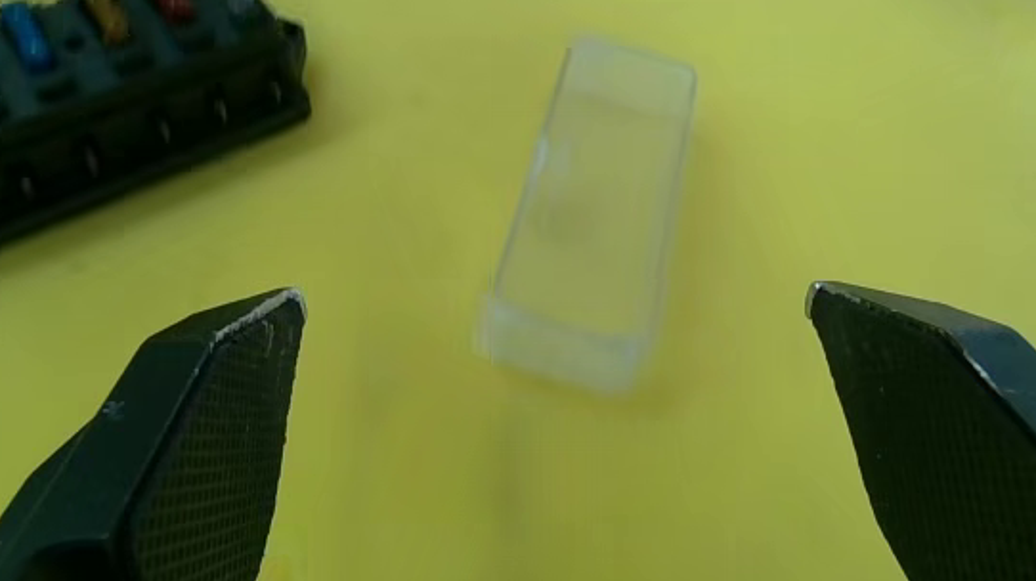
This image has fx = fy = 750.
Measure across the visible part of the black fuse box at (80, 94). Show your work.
True size ≈ 5.1 cm
Endpoints: (45, 7), (122, 194)
Apparent size = √((122 - 45)² + (194 - 7)²) = 202 px
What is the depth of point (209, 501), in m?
0.068
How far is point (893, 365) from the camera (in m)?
0.083
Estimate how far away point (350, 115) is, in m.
0.220
